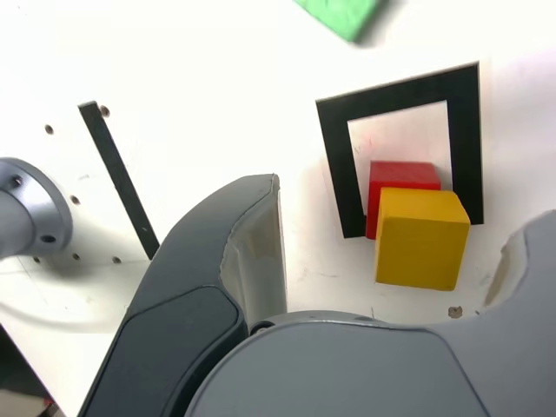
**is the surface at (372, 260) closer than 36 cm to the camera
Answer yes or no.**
Yes

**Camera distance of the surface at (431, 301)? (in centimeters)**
27.1 cm

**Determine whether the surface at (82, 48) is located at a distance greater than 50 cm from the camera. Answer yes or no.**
No

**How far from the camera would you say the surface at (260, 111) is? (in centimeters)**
24.0 cm

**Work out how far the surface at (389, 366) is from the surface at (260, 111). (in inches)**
8.3 in

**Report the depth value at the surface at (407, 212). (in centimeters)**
17.0 cm

